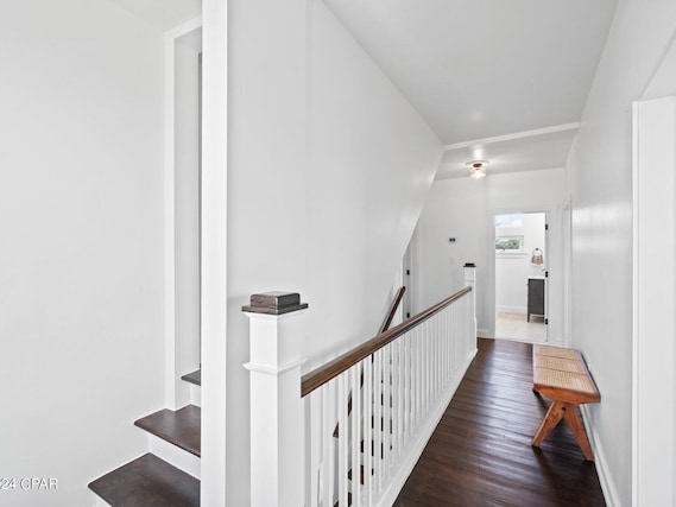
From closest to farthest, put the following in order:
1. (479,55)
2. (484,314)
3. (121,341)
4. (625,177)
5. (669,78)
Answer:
(669,78) → (625,177) → (121,341) → (479,55) → (484,314)

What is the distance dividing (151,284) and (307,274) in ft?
3.04

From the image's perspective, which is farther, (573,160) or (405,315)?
(405,315)

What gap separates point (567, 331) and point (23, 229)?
210 inches

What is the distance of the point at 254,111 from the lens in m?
1.28

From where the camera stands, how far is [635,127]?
47.1 inches

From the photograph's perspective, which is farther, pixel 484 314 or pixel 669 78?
pixel 484 314

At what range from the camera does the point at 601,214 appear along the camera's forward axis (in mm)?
1854

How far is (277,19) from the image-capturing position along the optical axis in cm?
138

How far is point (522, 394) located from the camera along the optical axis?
2910mm

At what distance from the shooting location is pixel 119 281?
1.72 m

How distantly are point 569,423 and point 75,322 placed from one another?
2.96 m

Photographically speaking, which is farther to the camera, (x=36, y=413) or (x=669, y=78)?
(x=36, y=413)

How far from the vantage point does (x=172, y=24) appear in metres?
1.82

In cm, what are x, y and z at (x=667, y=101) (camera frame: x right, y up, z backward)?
(124, 57, -114)

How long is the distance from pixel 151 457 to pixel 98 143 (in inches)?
65.7

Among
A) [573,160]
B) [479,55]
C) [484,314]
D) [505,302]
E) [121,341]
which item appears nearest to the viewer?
[121,341]

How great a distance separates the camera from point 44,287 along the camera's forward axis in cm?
148

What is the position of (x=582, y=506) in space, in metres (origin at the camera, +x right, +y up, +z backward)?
(1.32, -1.36, -1.64)

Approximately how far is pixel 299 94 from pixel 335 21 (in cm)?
65

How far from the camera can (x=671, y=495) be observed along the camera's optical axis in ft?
3.66

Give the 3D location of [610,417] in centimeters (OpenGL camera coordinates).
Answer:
(148, -89, -165)

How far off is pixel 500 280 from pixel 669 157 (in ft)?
21.8
